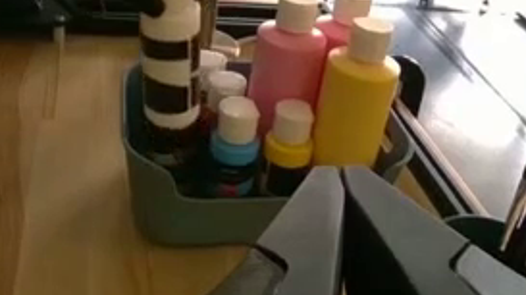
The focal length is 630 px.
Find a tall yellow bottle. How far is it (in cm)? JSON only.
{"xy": [357, 91], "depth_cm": 40.9}
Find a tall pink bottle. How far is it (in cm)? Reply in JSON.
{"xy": [291, 66], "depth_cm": 43.0}
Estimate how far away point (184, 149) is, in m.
0.416
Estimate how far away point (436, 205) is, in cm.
52.2
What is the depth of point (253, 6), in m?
0.794
